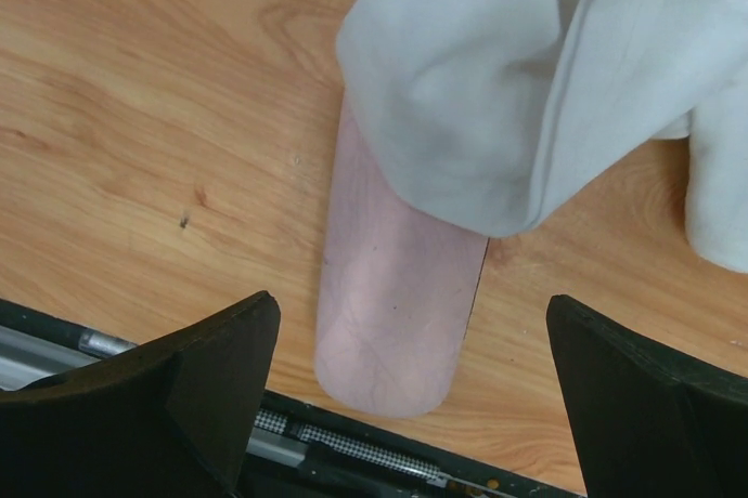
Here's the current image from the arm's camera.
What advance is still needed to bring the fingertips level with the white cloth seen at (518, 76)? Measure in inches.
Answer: 1.7 inches
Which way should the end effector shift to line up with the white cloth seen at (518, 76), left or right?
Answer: Right
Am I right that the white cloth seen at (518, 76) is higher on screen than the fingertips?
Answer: Yes
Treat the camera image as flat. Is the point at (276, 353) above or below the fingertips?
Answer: Below
